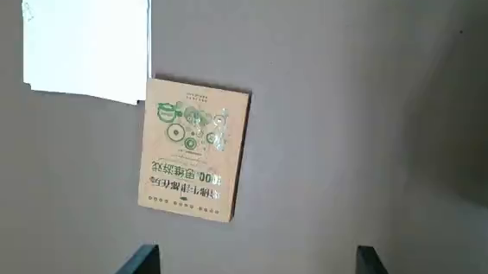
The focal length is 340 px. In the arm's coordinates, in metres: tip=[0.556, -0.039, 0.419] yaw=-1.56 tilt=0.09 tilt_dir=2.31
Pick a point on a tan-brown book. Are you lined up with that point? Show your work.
Tan-brown book: at (194, 124)
Where the gripper would land: (293, 126)
Error right in the picture: about -0.166 m
Error up in the picture: about 0.006 m
Picture right, in the arm's axes = (cos(yaw), sin(yaw)) = (cos(-1.56), sin(-1.56)) = (0.011, -1.000)
Picture up, in the arm's axes = (-sin(yaw), cos(yaw)) = (1.000, 0.011)
Move = error right * picture right + error up * picture up = -0.166 * (0.011, -1.000) + 0.006 * (1.000, 0.011) = (0.004, 0.166) m
Goal = tip + move = (0.556, -0.039) + (0.004, 0.166) = (0.560, 0.127) m
Distance to move = sqrt(0.004^2 + 0.166^2) = 0.166 m
Lined up (within 0.02 m)? 0.166 >= 0.02, so no
